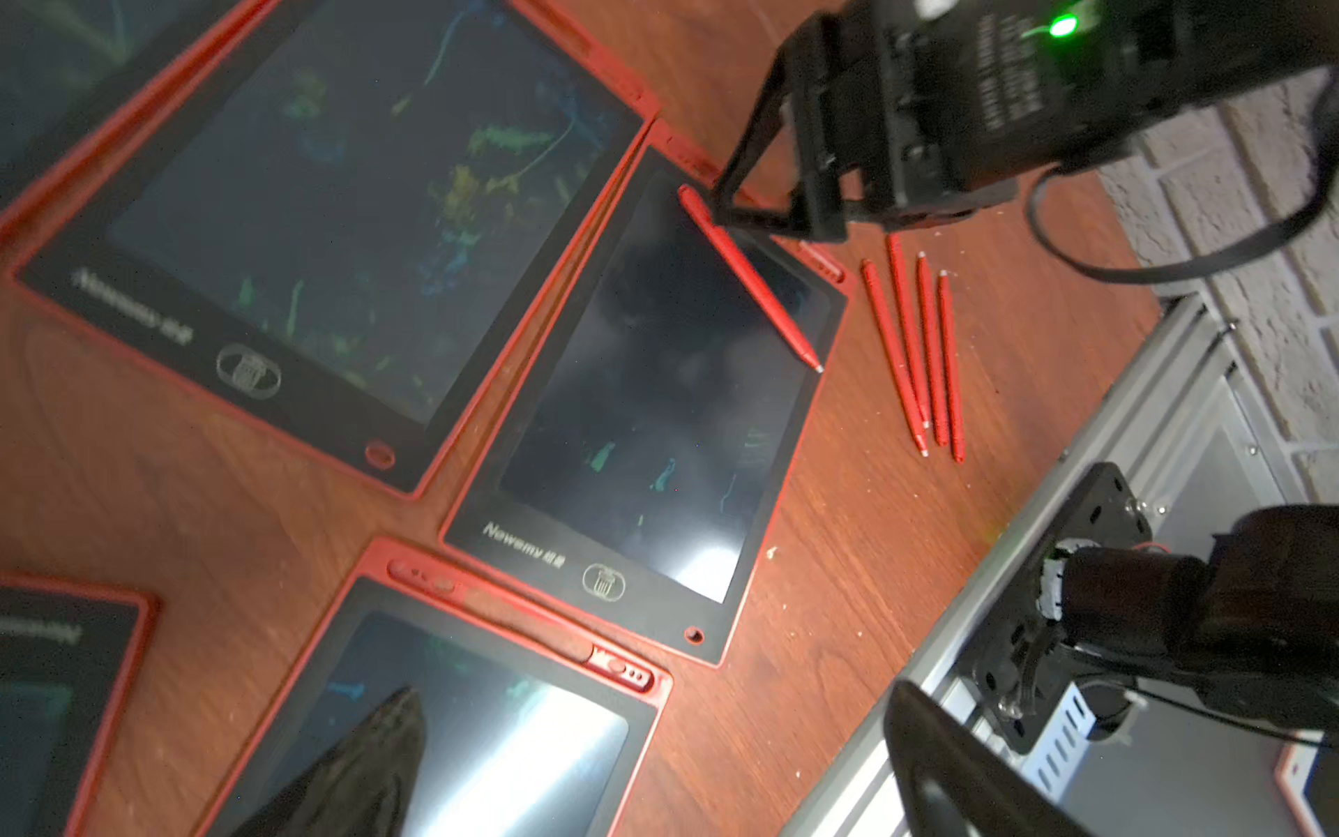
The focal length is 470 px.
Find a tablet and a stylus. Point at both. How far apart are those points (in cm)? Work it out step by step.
Tablet: at (651, 450), depth ~ 22.4 cm
Stylus: at (751, 280), depth ~ 24.8 cm
Difference in the image plane ~ 9.9 cm
Depth difference = 24.8 - 22.4 = 2.4 cm
Straight-line distance = sqrt(difference in the image plane**2 + depth difference**2) = sqrt(9.9**2 + 2.4**2) = 10.2 cm
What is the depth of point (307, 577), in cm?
17.4
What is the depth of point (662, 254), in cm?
23.4
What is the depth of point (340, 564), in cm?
17.8
